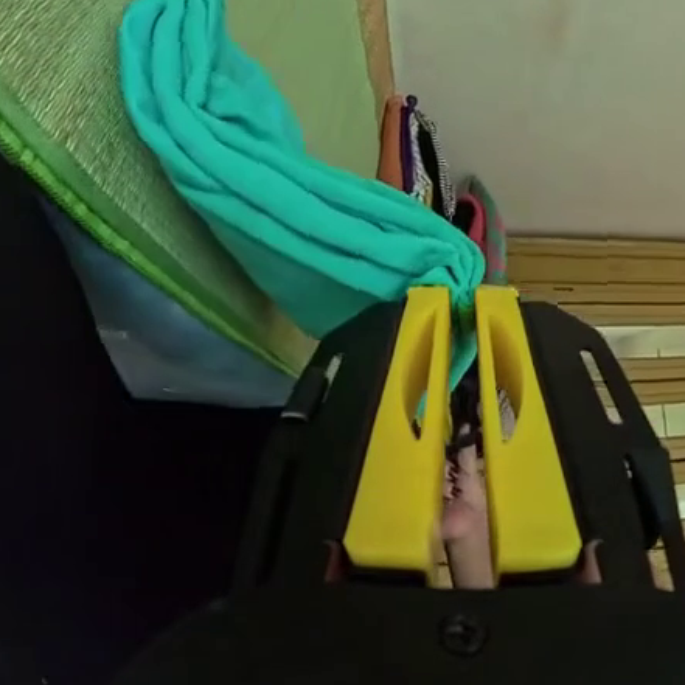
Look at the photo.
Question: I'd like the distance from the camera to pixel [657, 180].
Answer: 6.1 ft

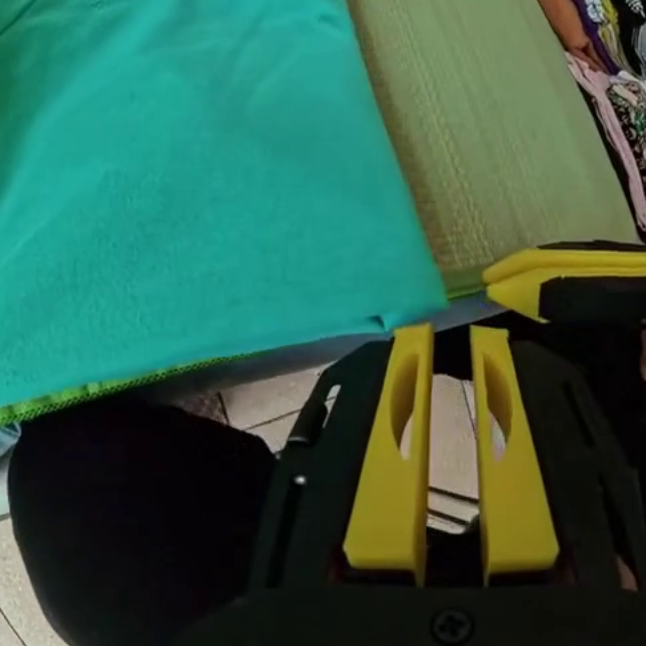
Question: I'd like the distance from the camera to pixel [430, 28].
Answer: 1.5 ft

